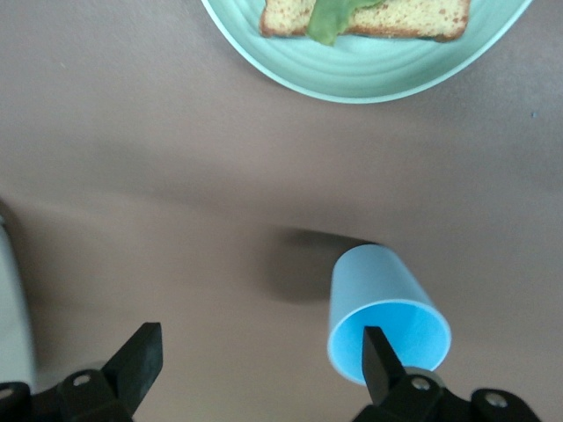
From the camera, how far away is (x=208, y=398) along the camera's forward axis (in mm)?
371

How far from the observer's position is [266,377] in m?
0.353

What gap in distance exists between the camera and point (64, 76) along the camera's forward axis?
8.94 inches

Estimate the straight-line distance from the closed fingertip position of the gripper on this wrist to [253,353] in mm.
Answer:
190

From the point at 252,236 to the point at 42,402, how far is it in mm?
187

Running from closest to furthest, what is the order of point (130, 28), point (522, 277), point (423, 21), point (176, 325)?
point (423, 21)
point (130, 28)
point (522, 277)
point (176, 325)

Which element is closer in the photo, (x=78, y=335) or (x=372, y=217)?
(x=372, y=217)

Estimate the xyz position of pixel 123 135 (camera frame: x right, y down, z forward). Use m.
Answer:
(-0.116, -0.057, 0.244)

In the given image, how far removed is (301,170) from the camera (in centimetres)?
25.3

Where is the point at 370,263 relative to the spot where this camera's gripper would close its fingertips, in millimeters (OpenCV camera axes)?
(74, -27, 85)

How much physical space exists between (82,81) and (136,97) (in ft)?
0.121

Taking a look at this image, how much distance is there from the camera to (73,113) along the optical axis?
9.38 inches

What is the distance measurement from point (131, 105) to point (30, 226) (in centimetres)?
14.2

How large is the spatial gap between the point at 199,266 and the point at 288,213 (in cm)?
9.2

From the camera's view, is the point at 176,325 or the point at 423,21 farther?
the point at 176,325

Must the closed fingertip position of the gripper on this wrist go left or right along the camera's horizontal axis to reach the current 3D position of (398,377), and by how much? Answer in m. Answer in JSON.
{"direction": "right", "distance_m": 0.048}

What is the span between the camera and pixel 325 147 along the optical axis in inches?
9.60

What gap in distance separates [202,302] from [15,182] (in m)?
0.178

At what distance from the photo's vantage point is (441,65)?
20.2cm

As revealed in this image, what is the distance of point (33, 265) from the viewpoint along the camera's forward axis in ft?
0.976

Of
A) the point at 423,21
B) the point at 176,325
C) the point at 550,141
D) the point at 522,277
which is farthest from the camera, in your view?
the point at 176,325

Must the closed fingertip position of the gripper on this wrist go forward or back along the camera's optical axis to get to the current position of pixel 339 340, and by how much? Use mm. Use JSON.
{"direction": "forward", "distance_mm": 76}

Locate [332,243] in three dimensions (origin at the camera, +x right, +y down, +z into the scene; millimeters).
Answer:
(39, 23, 279)

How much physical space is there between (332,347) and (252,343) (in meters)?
0.129

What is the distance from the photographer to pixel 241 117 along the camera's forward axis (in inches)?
9.31

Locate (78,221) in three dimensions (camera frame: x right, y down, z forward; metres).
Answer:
(-0.168, 0.005, 0.277)
